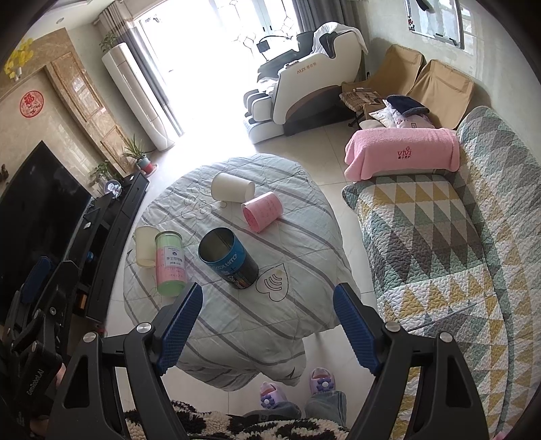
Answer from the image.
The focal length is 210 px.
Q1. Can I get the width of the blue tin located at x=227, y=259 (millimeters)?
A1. around 60 mm

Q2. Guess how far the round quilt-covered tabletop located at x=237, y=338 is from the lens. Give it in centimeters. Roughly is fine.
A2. around 33 cm

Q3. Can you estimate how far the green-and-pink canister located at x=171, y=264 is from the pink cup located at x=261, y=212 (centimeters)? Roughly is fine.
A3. around 21 cm

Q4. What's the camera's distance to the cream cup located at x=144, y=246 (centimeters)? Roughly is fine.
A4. around 44 cm

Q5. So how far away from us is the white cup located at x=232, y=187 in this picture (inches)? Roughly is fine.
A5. around 18 in

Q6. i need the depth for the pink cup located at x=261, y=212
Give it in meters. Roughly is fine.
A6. around 0.40 m

